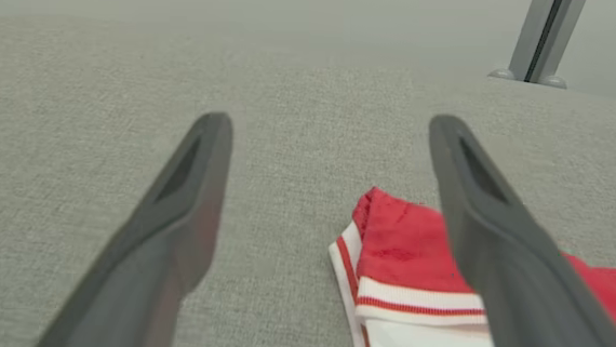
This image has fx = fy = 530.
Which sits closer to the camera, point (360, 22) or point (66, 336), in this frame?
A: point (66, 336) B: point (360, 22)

A

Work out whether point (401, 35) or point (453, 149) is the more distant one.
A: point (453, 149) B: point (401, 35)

B

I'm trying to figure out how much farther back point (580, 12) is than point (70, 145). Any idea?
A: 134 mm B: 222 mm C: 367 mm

C

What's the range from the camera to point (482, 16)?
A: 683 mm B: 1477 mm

A

